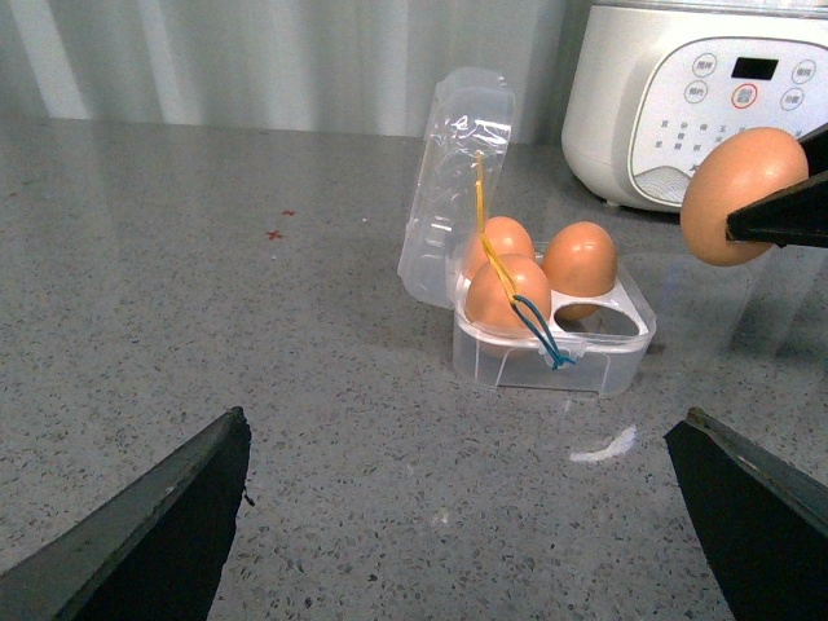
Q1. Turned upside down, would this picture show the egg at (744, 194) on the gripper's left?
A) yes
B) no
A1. A)

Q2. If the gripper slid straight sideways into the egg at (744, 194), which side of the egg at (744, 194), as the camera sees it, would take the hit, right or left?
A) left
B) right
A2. A)

